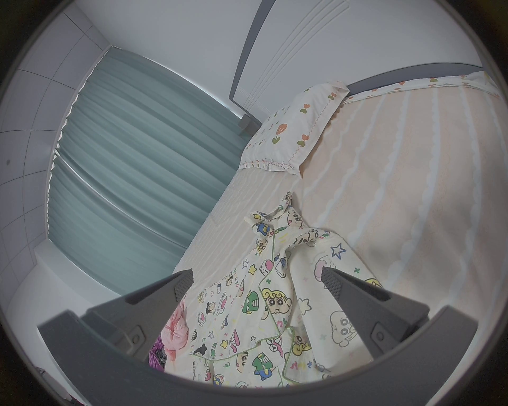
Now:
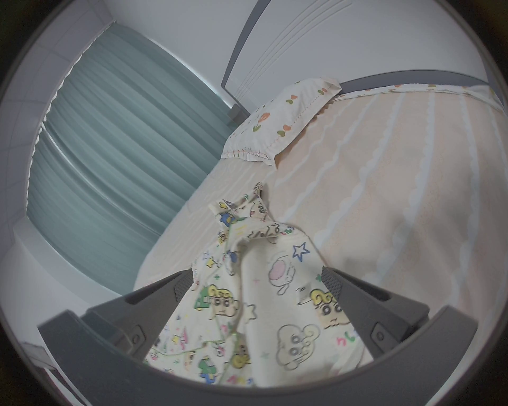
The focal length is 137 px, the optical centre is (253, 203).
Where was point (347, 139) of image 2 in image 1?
[363, 145]
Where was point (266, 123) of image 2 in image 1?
[285, 134]
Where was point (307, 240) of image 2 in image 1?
[342, 241]
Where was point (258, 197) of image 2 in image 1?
[290, 206]
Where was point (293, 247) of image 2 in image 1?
[331, 248]
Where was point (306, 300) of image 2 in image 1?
hidden
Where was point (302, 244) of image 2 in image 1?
[338, 245]
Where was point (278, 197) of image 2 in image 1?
[309, 205]
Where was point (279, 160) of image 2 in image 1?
[302, 169]
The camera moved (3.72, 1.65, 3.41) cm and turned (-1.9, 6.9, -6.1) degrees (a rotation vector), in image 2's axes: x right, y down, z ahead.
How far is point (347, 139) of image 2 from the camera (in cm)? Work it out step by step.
Same point in image 1: (363, 145)
Lens distortion: too large to triangulate
Depth ≈ 22.3 cm
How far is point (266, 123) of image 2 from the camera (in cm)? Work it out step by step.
Same point in image 1: (285, 134)
Lens distortion: too large to triangulate
Depth ≈ 36.6 cm
